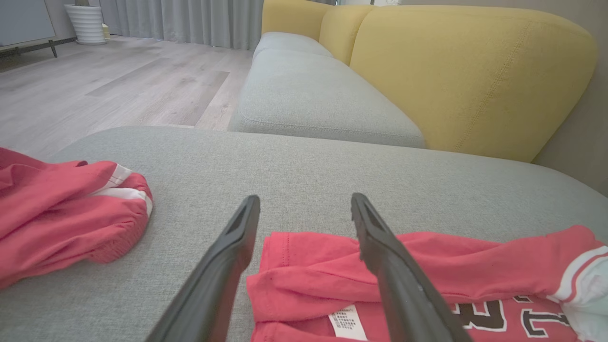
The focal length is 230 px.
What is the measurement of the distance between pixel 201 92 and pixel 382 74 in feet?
4.064

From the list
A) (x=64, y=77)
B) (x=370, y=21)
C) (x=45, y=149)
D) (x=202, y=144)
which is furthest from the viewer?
(x=64, y=77)

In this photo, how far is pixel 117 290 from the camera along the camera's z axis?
17.6 cm

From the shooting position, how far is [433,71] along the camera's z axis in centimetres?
71.5

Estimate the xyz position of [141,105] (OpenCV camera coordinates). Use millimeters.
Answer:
(-954, -449, 1331)

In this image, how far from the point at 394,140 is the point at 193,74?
1.951 meters

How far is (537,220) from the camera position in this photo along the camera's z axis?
12.49 inches

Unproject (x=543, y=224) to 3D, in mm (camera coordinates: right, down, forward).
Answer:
(335, 61, 309)

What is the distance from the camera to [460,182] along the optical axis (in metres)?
0.369

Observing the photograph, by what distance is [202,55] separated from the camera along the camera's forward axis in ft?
8.695

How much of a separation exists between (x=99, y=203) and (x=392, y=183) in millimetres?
335

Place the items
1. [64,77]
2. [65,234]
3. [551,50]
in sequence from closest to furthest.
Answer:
[65,234], [551,50], [64,77]

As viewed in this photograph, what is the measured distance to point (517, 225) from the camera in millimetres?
298

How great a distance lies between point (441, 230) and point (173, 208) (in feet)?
1.000

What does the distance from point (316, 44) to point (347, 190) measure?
2074 millimetres

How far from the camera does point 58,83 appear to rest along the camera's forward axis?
56.21 inches

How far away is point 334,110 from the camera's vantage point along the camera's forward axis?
2.098 feet

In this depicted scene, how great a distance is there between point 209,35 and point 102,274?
150.20 inches

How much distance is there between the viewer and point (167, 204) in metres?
0.250

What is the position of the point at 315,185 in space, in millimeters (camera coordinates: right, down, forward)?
(15, 6, 307)

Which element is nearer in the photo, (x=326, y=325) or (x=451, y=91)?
(x=326, y=325)

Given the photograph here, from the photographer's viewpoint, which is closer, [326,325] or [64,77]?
[326,325]

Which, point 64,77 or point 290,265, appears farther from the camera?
point 64,77
